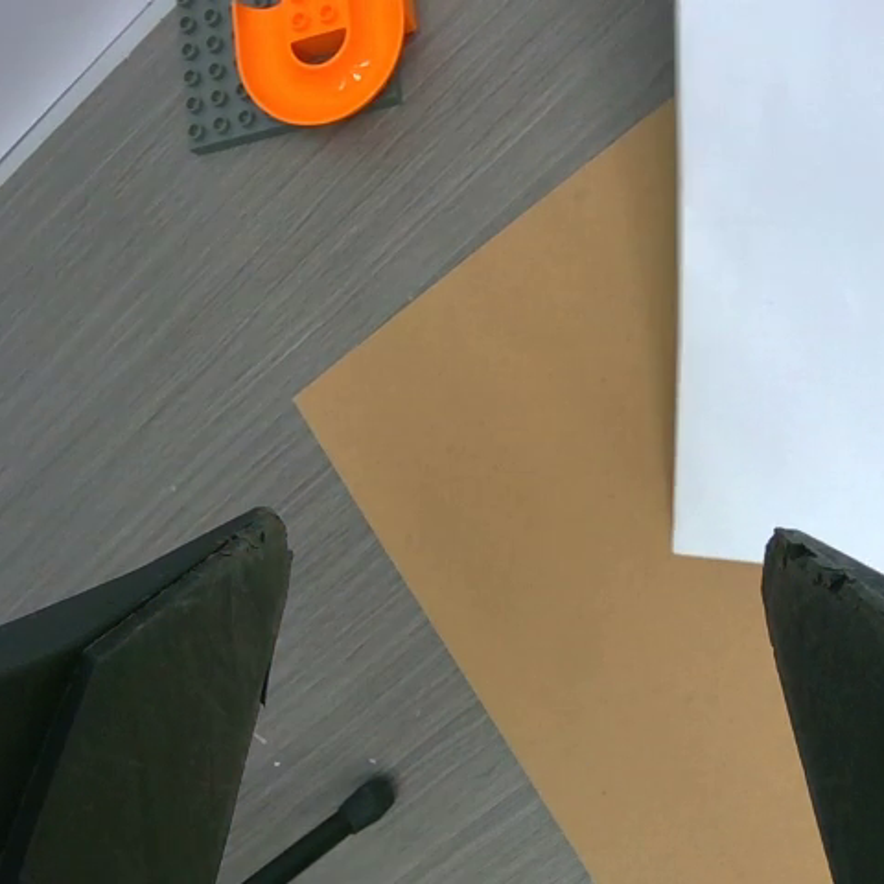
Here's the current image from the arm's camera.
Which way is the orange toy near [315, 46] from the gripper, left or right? Left!
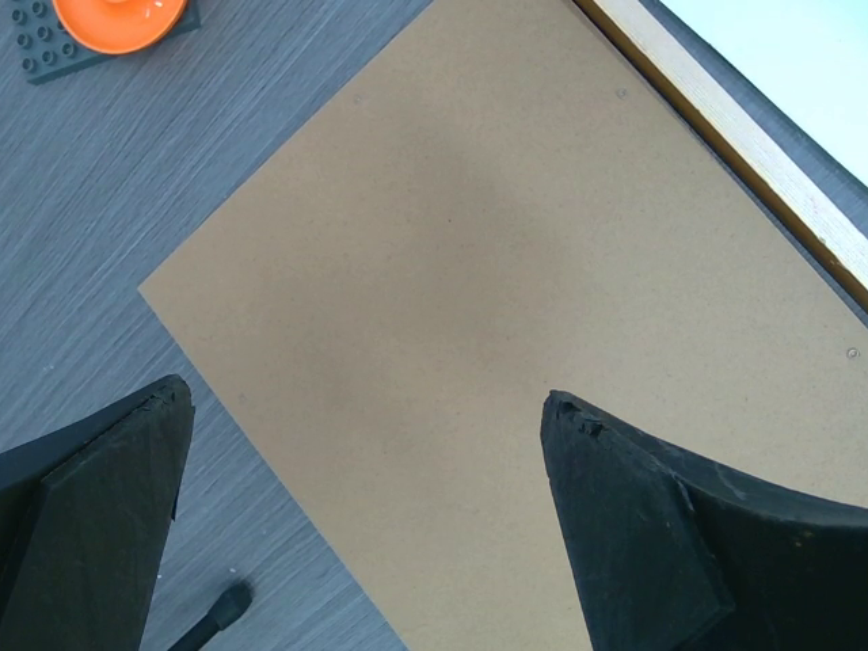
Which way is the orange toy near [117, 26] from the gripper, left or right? Left!
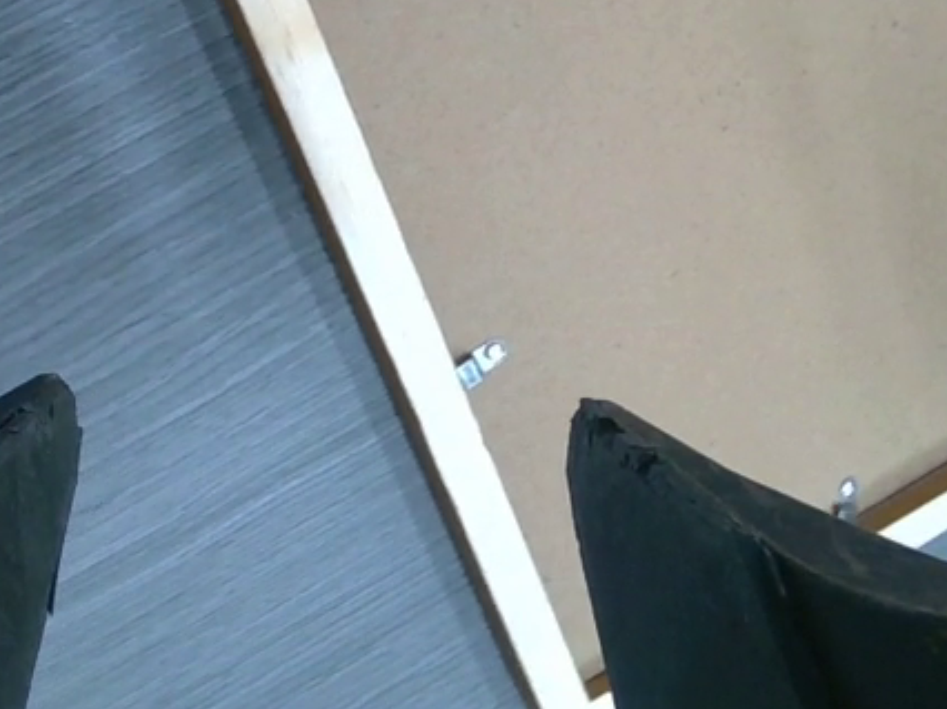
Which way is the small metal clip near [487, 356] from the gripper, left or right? Right!
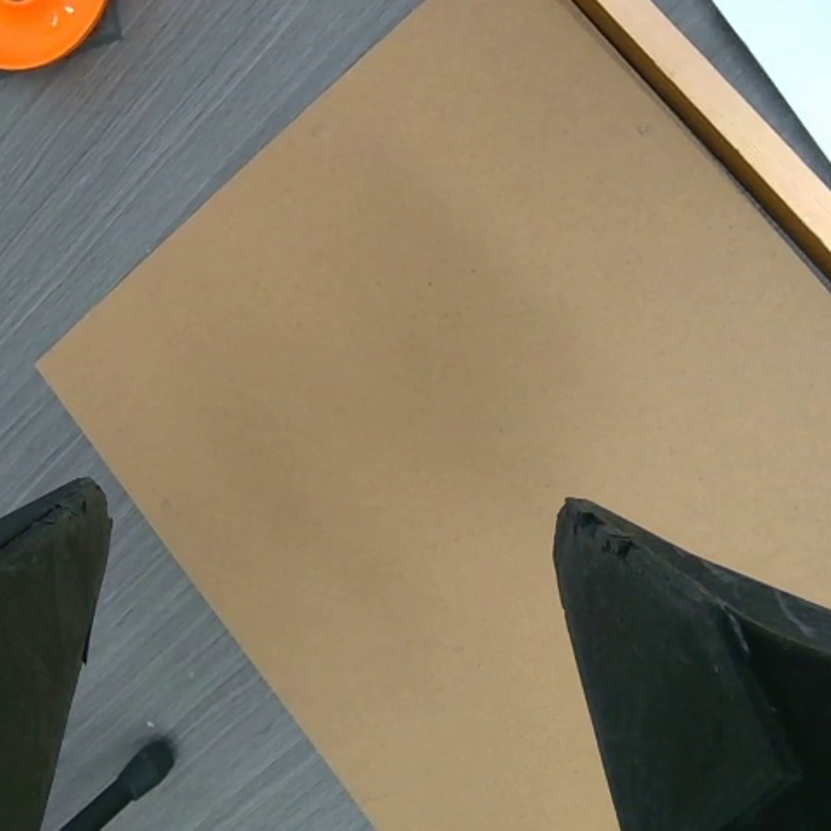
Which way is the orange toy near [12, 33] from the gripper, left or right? Left!
